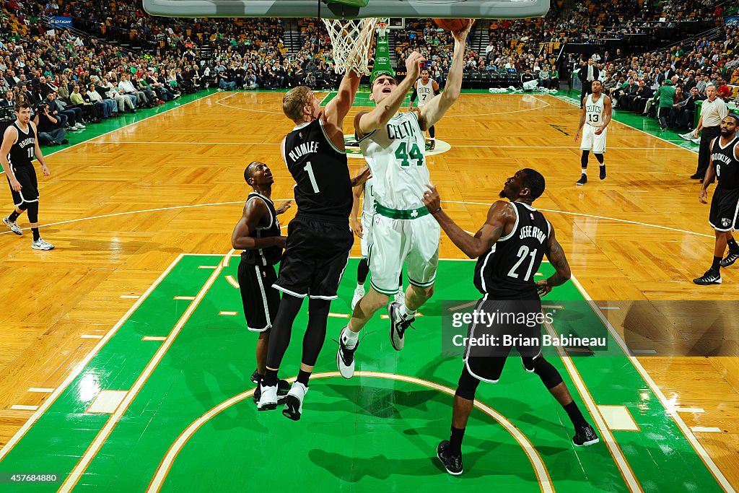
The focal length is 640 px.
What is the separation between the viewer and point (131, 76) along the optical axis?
2262cm

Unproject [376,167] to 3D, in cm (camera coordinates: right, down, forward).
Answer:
(5, -60, 483)

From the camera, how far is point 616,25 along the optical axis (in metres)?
33.3

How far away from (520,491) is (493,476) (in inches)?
7.9

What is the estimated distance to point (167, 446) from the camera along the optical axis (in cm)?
418

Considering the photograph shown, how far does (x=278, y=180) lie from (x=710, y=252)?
6.90 metres

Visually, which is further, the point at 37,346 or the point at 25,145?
the point at 25,145

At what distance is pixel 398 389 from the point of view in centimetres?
491

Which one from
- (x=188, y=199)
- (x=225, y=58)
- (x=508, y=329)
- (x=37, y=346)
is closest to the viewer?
(x=508, y=329)

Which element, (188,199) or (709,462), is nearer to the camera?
(709,462)

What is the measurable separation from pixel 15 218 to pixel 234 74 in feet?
72.9

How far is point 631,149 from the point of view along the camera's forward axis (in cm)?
1453

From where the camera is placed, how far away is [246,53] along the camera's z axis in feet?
103

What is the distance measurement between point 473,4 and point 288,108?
1.36 m

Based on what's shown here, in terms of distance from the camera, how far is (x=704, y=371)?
203 inches

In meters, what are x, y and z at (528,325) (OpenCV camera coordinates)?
(0.95, 0.47, 3.83)

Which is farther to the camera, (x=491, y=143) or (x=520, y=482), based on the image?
(x=491, y=143)

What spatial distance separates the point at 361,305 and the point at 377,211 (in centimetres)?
74

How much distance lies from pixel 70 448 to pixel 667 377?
174 inches

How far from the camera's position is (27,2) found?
86.7 ft

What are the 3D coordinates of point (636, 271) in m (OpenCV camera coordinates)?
(3.04, 0.28, 7.25)

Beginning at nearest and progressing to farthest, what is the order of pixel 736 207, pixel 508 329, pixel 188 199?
pixel 508 329, pixel 736 207, pixel 188 199

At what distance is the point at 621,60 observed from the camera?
95.3ft
